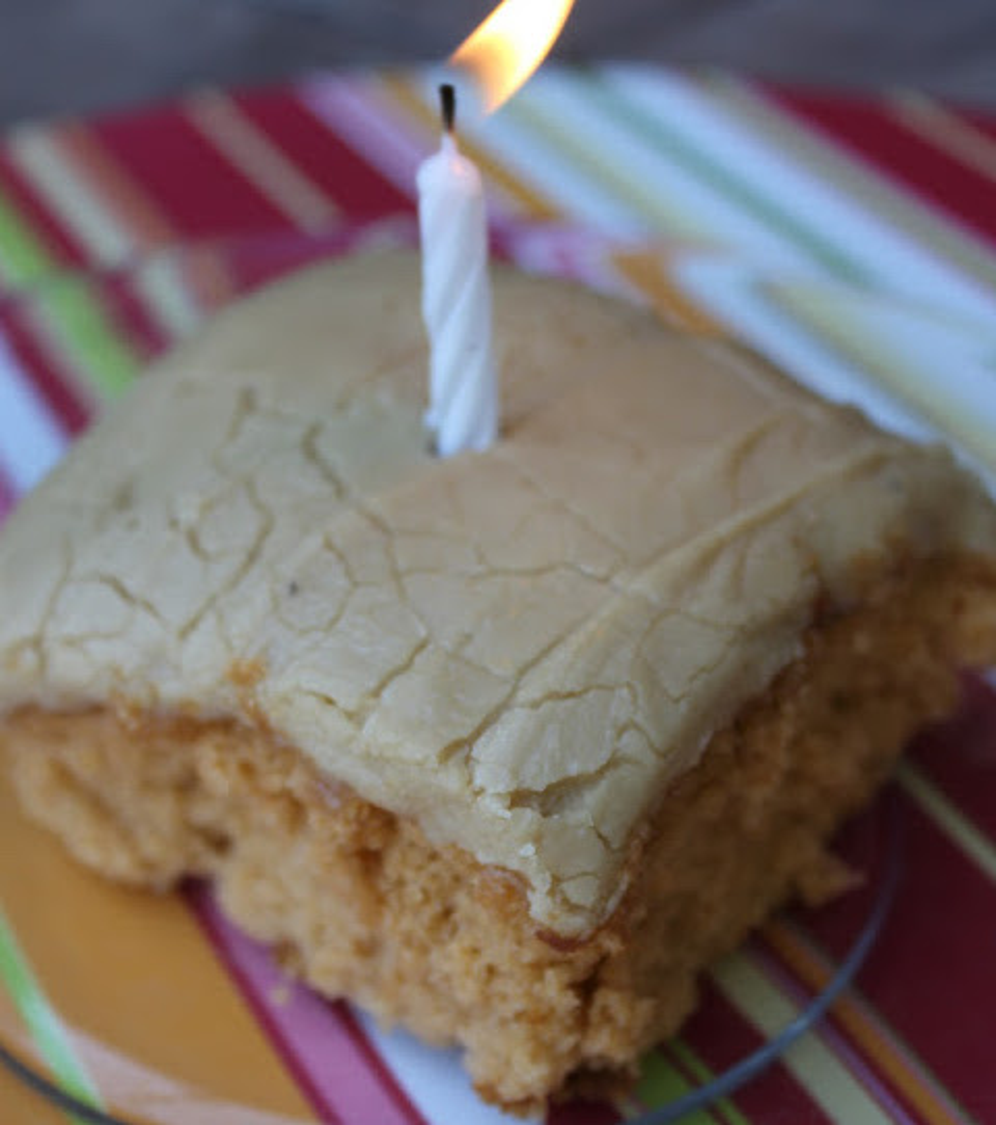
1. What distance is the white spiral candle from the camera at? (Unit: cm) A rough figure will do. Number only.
24
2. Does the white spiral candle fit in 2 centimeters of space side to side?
Yep
